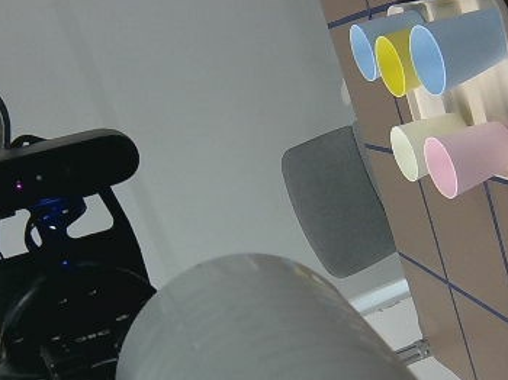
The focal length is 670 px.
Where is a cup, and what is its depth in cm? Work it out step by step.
Position in the image: (462, 158)
Edge pixels: (460, 131), (485, 181)
Span in the image = sqrt((485 - 460)^2 + (181 - 131)^2) = 56 px
Physical span ≈ 6.3 cm
Distance = focal length * physical span / span in the image = 670 * 6.3 / 56 = 75.4 cm
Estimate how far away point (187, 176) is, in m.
2.264
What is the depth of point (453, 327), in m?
1.240
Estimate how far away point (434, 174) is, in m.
0.802
